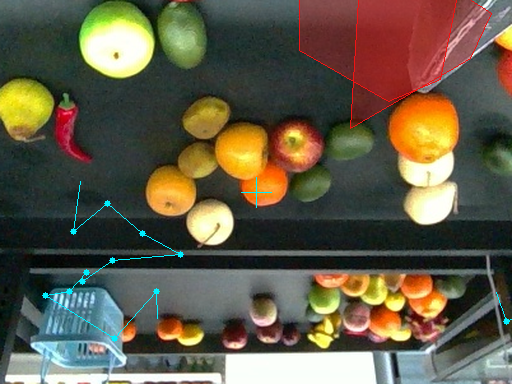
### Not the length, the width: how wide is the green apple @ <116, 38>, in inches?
Something like 3.4 in.

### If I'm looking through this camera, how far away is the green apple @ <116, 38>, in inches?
22.3 in from the camera.

